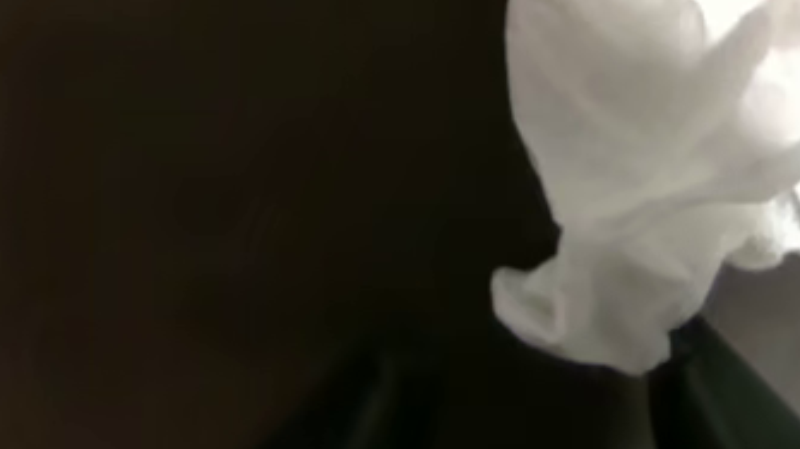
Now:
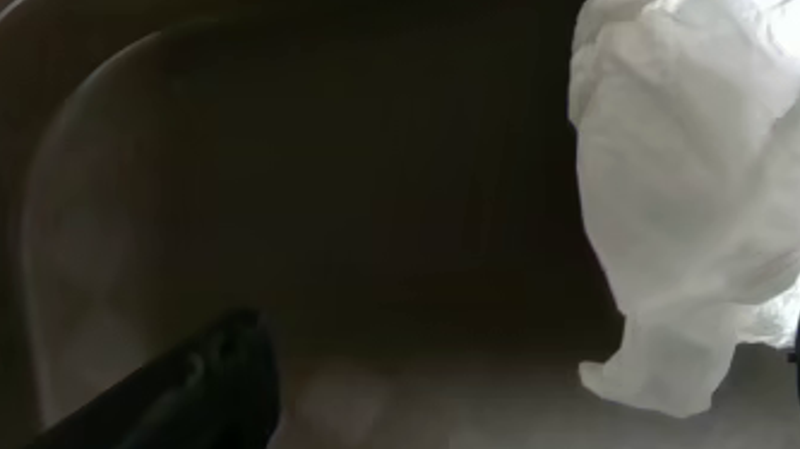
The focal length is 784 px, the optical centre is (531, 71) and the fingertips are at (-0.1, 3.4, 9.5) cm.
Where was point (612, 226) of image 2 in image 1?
[550, 108]
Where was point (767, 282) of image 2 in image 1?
[777, 167]
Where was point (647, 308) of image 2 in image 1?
[595, 217]
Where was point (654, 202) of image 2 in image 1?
[610, 72]
